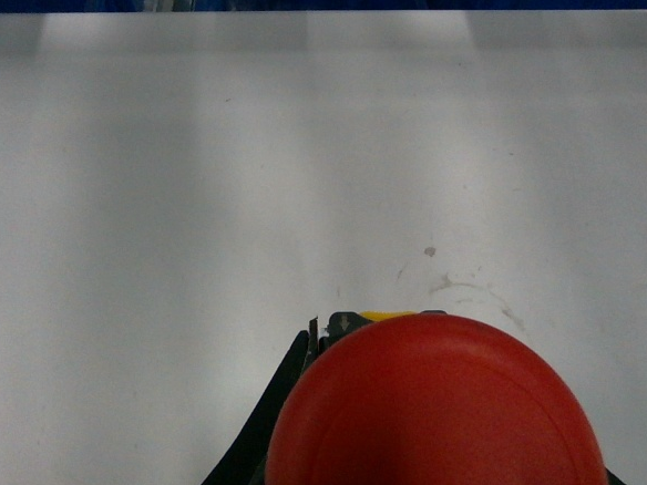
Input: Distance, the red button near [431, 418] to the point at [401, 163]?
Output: 19.9 cm
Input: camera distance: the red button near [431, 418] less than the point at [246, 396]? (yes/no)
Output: yes
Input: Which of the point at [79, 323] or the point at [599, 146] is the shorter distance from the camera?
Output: the point at [79, 323]
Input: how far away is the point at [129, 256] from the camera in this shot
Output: 21.5 cm
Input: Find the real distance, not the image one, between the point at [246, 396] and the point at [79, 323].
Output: 8.2 cm
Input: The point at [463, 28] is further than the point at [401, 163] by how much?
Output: 4.2 cm
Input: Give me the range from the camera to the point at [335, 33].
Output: 27.8 cm
